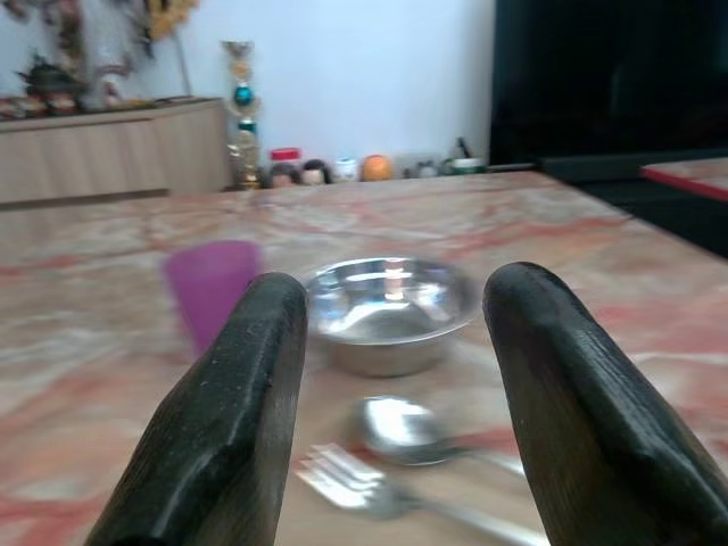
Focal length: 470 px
**Question:** Is it the surface at x=328, y=325 or the spoon located at x=405, y=425 that's farther from the camera?
**Answer:** surface at x=328, y=325

**Question:** For this photo, is the surface at x=391, y=275 or the fork located at x=364, y=482 closer to the camera?
**Answer:** fork located at x=364, y=482

**Question:** Depth to the surface at x=237, y=398, please. Use inches.
**Answer:** 2.4

**Question:** Tell me how far into the scene the surface at x=315, y=425 sits, measured from the camera. Use inches.
**Answer:** 11.5

